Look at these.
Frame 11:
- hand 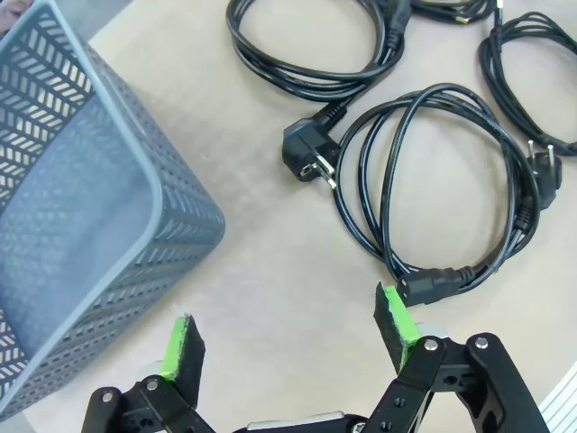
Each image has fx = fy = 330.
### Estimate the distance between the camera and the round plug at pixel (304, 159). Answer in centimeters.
21.9

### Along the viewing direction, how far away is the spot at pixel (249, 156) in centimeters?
25.2

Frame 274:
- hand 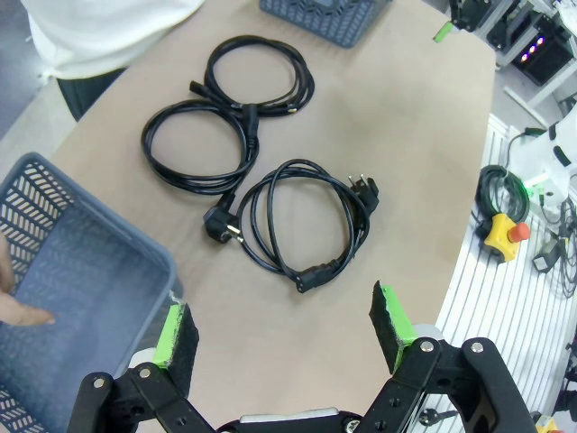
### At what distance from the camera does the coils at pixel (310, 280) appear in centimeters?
36.3

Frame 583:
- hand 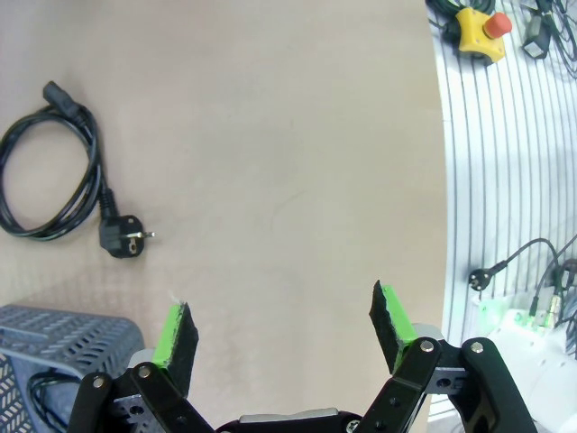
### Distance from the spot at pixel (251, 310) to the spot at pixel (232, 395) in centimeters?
9.8

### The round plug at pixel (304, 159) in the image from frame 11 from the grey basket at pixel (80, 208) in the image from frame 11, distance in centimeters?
21.1

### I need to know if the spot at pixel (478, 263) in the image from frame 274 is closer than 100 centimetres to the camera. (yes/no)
yes

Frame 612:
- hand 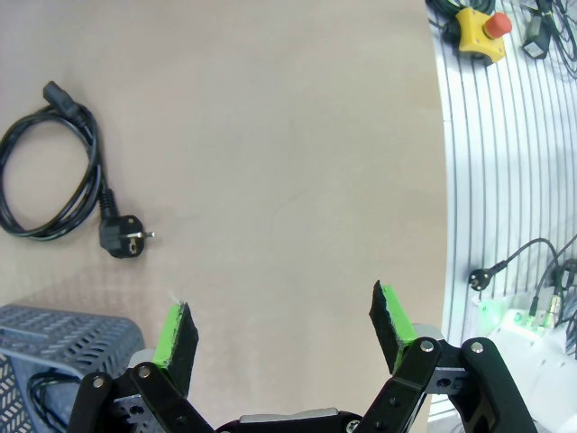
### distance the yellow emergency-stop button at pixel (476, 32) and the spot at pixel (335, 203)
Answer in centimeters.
39.4

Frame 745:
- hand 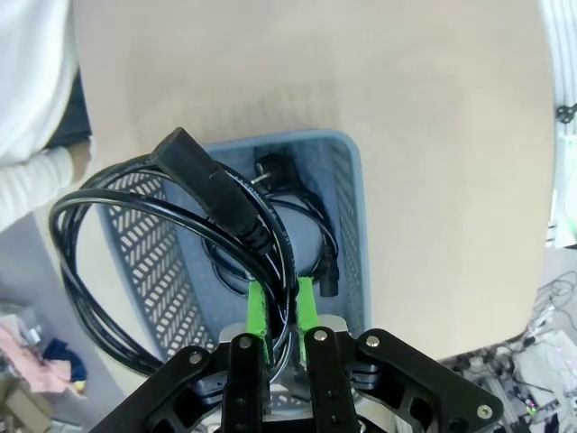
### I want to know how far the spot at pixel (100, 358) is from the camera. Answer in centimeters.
174.1

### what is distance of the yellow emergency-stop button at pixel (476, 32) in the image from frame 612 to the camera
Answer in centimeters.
39.7

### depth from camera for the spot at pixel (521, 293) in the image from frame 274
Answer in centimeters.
61.4

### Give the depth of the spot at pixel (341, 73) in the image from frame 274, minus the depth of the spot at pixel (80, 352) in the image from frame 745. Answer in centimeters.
-122.6

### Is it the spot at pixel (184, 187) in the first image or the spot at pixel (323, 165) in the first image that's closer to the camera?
spot at pixel (184, 187) in the first image

